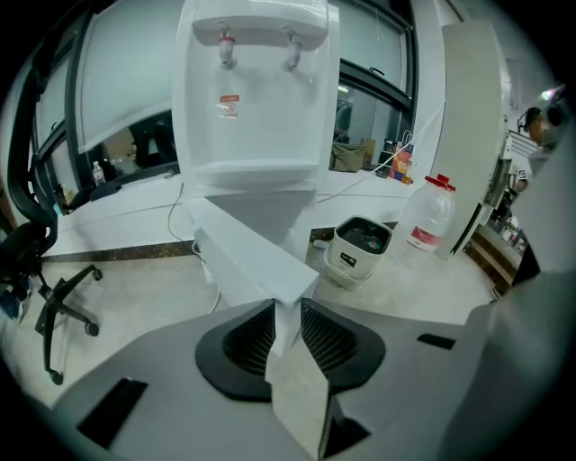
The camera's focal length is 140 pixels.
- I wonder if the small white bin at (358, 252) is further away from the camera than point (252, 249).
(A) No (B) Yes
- B
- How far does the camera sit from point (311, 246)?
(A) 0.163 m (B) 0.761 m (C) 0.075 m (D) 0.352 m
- B
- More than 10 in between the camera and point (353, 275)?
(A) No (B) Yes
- B
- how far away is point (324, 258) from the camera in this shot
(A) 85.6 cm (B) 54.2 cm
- B
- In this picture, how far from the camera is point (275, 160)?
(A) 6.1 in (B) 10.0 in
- B
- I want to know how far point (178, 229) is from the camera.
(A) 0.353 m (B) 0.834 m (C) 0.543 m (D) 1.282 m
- C
